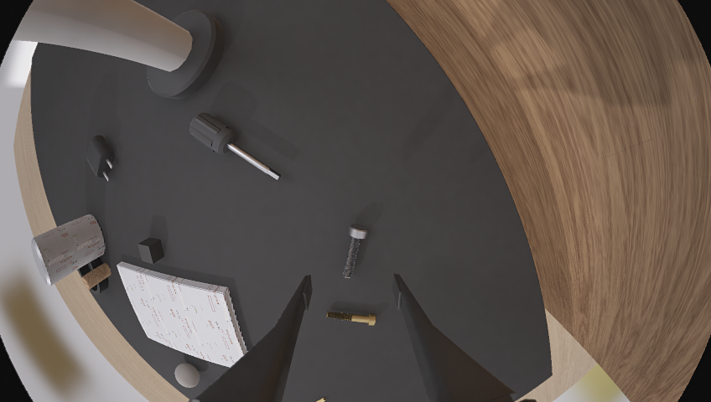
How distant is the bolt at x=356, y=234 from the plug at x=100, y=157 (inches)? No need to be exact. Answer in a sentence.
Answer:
The distance from the plug at x=100, y=157 to the bolt at x=356, y=234 is 12 inches.
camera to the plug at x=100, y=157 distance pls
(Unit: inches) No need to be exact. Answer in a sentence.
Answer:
Judging by eye, the plug at x=100, y=157 is 6 inches from the camera.
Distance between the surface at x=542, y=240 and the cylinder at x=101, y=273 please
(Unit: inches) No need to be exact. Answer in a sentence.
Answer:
The estimated distance from the cylinder at x=101, y=273 to the surface at x=542, y=240 is 30 inches.
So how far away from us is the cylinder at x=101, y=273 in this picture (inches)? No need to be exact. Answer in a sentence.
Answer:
The range from the camera to the cylinder at x=101, y=273 is 8 inches.
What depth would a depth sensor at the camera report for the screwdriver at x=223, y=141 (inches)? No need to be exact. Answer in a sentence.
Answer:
Judging by eye, the screwdriver at x=223, y=141 is 6 inches from the camera.
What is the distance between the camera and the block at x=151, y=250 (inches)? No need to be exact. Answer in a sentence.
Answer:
Judging by eye, the block at x=151, y=250 is 7 inches from the camera.
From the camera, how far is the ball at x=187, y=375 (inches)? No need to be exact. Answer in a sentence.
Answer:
From the viewpoint of this photo, the ball at x=187, y=375 is 9 inches away.
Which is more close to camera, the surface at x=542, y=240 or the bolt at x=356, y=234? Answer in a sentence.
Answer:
Between the surface at x=542, y=240 and the bolt at x=356, y=234, the one closer to the camera is the bolt at x=356, y=234.
